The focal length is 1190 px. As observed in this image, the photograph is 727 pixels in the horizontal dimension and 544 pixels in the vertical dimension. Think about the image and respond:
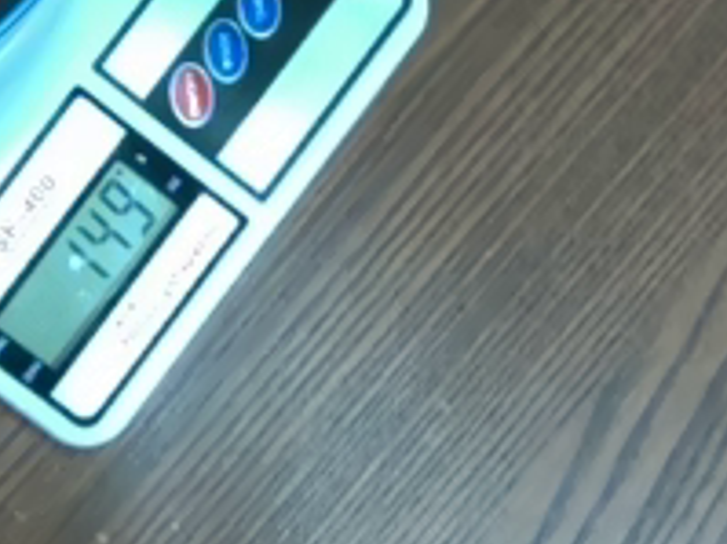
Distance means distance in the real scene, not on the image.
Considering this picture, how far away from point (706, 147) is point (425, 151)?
3.04 inches

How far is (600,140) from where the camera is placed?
1.147 feet

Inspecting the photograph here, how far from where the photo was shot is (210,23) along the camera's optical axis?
11.93 inches

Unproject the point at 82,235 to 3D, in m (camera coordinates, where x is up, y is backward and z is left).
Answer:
(0.009, -0.292, 0.070)

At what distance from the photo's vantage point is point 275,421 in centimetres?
32.0

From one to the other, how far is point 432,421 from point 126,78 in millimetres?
123

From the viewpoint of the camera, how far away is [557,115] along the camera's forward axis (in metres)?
0.347

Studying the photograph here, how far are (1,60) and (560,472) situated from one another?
18.4 centimetres

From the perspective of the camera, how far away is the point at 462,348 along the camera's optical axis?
335mm

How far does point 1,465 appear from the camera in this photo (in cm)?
30.0

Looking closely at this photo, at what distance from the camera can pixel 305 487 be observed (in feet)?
1.054

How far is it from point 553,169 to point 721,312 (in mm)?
60

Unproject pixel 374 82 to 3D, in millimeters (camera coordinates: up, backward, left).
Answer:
(49, -319, -1)

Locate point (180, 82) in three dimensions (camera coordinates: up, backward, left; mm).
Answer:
(48, -301, 46)

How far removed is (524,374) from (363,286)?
1.94 inches

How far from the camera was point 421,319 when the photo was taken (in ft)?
1.092

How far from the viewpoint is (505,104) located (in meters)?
0.343
